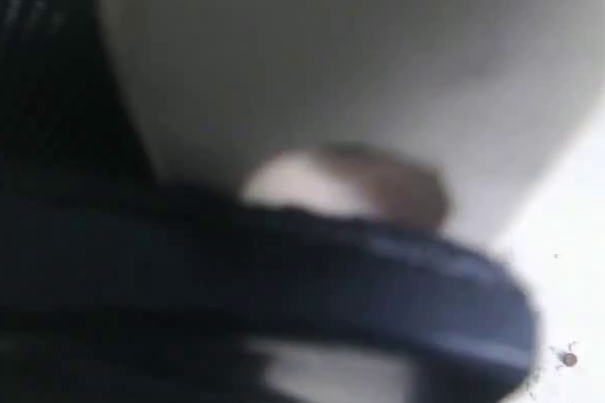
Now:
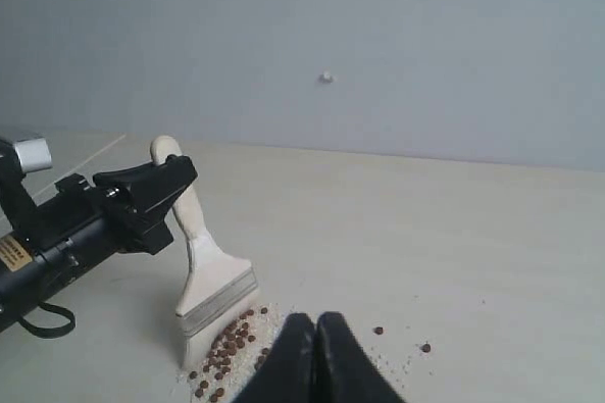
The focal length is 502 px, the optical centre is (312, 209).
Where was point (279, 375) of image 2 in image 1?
on the gripper
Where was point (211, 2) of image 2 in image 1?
out of view
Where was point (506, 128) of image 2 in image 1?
out of view
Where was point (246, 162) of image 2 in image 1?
out of view
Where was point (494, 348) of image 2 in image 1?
out of view
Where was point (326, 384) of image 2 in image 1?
on the gripper
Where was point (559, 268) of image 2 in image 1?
out of view
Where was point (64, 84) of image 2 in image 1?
out of view
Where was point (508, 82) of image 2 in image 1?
out of view
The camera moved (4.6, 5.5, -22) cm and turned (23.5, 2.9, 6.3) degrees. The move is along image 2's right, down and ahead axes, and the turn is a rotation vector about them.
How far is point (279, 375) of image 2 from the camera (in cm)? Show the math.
In image 1: it moves with the camera, so can't triangulate
Depth by eye ~ 8.6 cm
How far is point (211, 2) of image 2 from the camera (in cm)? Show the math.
In image 1: out of view, so can't triangulate
Depth by eye ~ 75.7 cm
